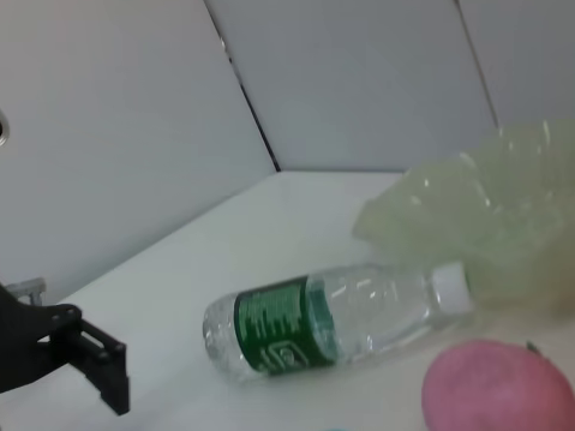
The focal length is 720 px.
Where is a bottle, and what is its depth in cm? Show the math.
Pixel: (339, 316)
Edges: (206, 349), (467, 284)
Apparent size = √((467 - 206)² + (349 - 284)²) = 269 px
Real size ≈ 17.8 cm
Depth = focal length × real size / apparent size = 720 × 17.8 / 269 = 47.6 cm
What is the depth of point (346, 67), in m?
0.77
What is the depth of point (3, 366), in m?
0.39
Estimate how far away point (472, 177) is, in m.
0.59
